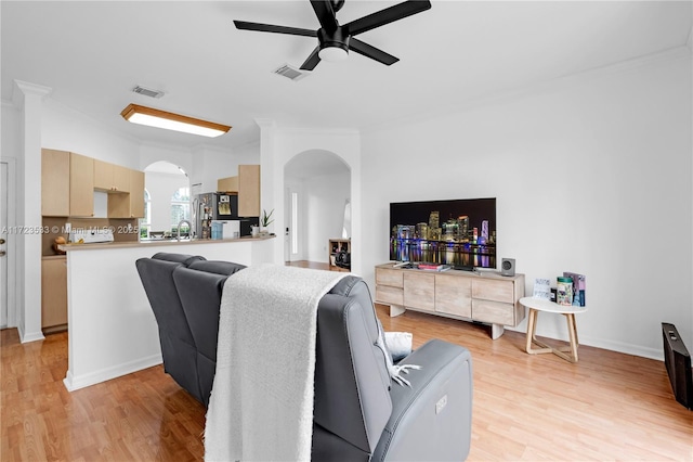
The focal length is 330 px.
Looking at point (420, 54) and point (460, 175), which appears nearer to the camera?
point (420, 54)

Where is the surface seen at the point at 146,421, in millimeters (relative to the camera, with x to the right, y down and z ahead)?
(-1238, 1177, 2021)

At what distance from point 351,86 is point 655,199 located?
118 inches

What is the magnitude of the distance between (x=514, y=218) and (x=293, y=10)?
2.96m

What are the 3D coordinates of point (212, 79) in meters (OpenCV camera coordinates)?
(-1.35, -1.53, 3.30)

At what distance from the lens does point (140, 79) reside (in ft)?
10.8

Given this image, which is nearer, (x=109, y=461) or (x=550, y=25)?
(x=109, y=461)

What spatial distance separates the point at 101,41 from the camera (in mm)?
2596

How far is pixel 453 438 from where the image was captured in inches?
57.6

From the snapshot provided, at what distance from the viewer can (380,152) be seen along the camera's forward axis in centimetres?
474

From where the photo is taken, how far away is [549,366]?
9.20ft

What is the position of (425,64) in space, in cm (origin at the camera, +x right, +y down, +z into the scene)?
(72, -153, 301)

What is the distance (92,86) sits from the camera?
3449 mm

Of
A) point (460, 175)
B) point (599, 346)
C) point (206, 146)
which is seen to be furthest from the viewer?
point (206, 146)

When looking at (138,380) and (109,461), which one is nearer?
(109,461)

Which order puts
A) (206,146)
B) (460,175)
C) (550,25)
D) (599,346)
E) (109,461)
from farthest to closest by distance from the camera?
(206,146) → (460,175) → (599,346) → (550,25) → (109,461)

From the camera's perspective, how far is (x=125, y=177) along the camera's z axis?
479 centimetres

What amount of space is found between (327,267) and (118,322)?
5479 millimetres

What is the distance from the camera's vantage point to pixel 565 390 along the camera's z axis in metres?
2.38

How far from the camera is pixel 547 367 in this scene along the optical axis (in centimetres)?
278

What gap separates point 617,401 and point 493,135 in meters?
2.74

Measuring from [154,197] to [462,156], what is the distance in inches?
324

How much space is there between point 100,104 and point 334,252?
5340 millimetres
